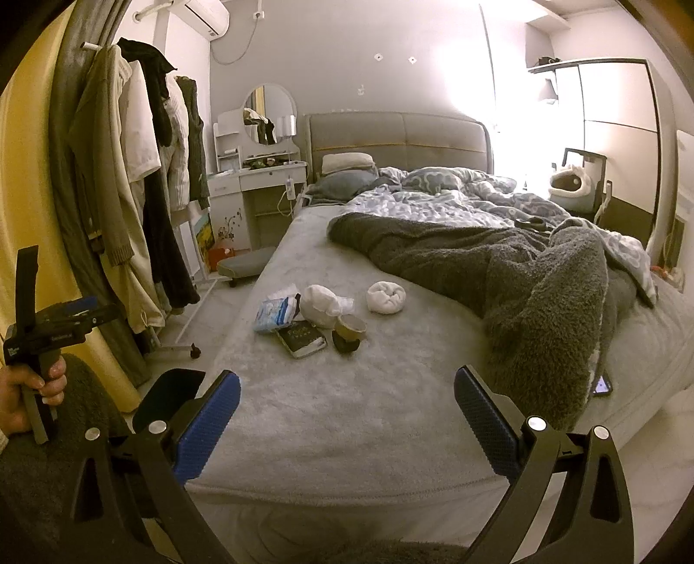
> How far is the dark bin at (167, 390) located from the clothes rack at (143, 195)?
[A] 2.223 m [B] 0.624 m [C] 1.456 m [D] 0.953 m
B
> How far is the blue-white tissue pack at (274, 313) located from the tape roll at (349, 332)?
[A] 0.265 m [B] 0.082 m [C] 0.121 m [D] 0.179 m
C
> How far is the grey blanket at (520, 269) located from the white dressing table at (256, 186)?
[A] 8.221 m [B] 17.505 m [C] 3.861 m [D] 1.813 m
D
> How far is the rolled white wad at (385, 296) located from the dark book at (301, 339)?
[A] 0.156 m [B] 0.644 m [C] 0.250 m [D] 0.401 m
A
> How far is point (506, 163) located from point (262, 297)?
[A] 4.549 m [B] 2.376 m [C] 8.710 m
B
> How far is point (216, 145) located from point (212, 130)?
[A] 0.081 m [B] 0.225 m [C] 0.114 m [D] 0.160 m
D
